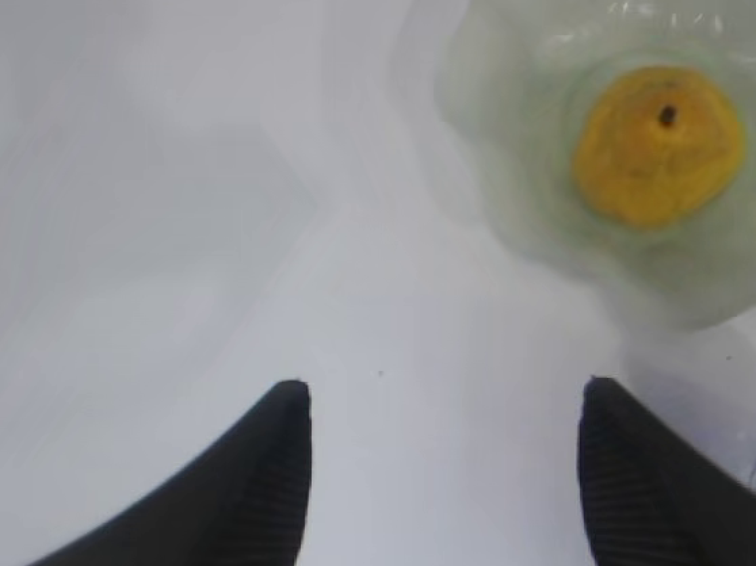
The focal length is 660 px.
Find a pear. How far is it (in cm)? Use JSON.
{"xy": [657, 145], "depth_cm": 25.6}
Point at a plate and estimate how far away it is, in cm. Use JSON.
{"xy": [541, 238], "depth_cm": 32.9}
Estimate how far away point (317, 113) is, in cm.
34.4
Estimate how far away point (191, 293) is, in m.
0.322
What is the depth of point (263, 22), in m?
0.355
